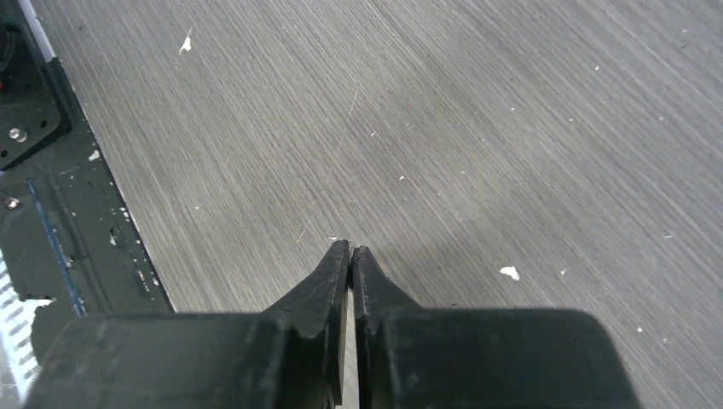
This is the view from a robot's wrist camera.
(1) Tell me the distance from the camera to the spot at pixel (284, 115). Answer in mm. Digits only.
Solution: 252
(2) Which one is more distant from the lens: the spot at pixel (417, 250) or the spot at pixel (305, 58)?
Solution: spot at pixel (305, 58)
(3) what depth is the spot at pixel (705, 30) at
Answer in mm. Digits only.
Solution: 207
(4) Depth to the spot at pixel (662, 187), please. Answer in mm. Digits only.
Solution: 197
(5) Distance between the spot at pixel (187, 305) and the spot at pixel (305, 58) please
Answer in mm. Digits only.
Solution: 185
